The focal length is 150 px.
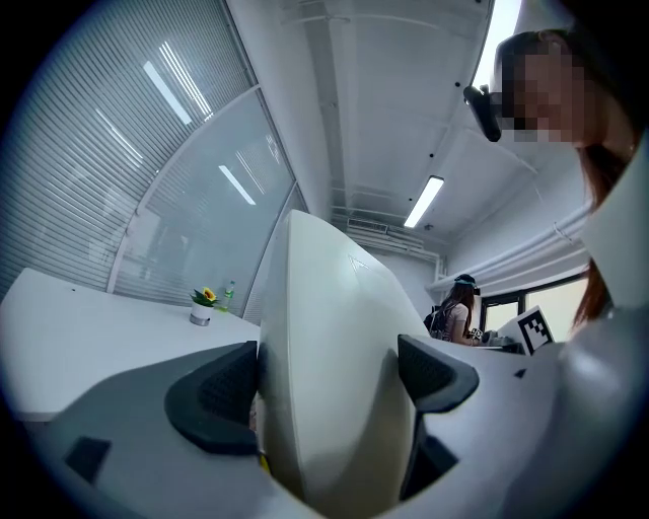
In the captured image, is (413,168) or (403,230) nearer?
(413,168)

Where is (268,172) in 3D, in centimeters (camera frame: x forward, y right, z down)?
(123.7, -52.9, -81.5)

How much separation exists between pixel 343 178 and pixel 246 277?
2.639m

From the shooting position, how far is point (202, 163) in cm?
64.1

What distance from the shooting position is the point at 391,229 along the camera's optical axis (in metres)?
3.392

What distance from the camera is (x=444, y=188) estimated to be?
2.082 m

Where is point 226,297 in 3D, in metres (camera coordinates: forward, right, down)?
(0.994, -0.729, 0.262)

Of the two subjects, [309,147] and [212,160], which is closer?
[212,160]

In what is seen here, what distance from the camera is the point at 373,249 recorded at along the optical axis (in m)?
3.842

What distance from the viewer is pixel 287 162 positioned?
57.60 inches

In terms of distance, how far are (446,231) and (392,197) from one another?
1.602 meters

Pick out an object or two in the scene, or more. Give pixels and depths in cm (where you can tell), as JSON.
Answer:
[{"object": "small potted flower", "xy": [202, 304], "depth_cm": 60.3}, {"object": "board", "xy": [330, 366]}]

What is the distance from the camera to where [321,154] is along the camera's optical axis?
87.08 inches

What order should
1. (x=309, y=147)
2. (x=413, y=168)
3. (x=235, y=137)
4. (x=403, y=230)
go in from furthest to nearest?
1. (x=403, y=230)
2. (x=413, y=168)
3. (x=309, y=147)
4. (x=235, y=137)

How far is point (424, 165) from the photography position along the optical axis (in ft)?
6.443

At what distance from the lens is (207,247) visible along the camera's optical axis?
84.6 centimetres

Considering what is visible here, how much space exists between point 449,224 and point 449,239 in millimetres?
556

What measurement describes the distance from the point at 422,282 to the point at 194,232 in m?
4.180
